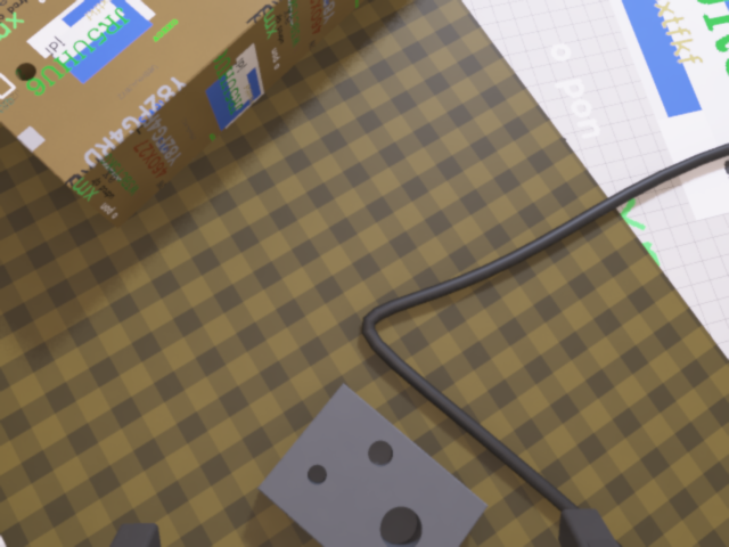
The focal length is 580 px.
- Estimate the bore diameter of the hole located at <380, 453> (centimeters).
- Approximately 1 centimeter
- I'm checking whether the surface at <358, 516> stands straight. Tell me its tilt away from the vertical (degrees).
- Approximately 90°
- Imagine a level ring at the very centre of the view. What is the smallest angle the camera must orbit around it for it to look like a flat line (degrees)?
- Approximately 77°
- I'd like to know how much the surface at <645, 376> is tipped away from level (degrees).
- Approximately 0°
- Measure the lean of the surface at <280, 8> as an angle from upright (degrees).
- Approximately 1°
